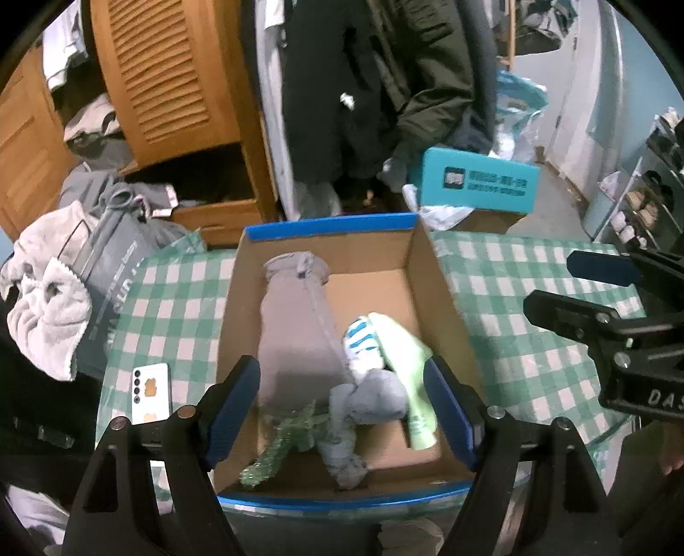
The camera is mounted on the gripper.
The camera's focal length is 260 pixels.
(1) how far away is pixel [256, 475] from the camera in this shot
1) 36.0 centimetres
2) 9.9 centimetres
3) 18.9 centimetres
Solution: 3) 18.9 centimetres
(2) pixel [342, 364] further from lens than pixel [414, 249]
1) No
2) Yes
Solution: 1) No
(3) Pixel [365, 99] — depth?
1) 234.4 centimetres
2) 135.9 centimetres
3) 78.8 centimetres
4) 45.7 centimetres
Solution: 4) 45.7 centimetres
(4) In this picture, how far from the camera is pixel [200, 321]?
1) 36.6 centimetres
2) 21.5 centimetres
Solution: 1) 36.6 centimetres
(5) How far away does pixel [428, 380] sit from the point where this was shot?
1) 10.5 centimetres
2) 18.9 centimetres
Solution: 1) 10.5 centimetres
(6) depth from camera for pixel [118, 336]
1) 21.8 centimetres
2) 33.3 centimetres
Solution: 2) 33.3 centimetres
